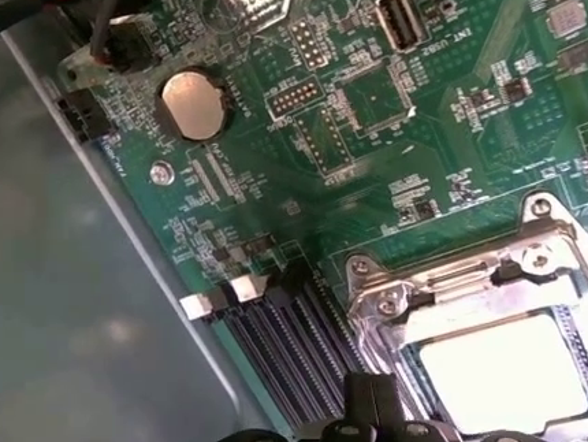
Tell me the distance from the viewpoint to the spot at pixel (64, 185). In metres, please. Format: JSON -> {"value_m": 0.167}
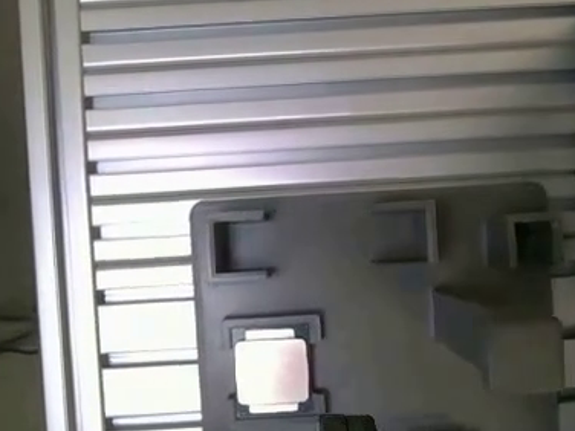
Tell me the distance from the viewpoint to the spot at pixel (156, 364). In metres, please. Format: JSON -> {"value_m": 0.367}
